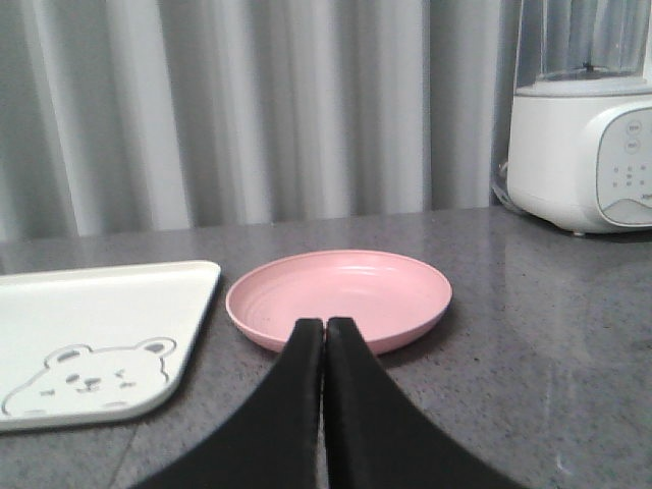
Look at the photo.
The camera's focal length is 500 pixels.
Input: what depth is the pink plate at (x=341, y=290) at
(Unit: cm)
Output: 50.1 centimeters
Input: Roughly how much farther back than the spot at (x=311, y=459) is the spot at (x=536, y=103)? (Unit: cm)
Output: 56.4 centimeters
Input: What is the distance between the camera and the spot at (x=49, y=391)? (Unit: cm)
Output: 37.1 centimeters
Input: What depth would a depth sensor at the camera report for the spot at (x=41, y=365)? (Unit: cm)
Output: 40.6 centimeters
Input: Is the spot at (x=101, y=384) further away from the camera than the spot at (x=422, y=158)?
Output: no
Input: Estimate depth: the spot at (x=357, y=346). (Unit: cm)
Output: 10.0 centimeters
Input: Distance of the spot at (x=357, y=346) relative to the pink plate at (x=341, y=290)? (Unit: cm)
Output: 40.2 centimeters
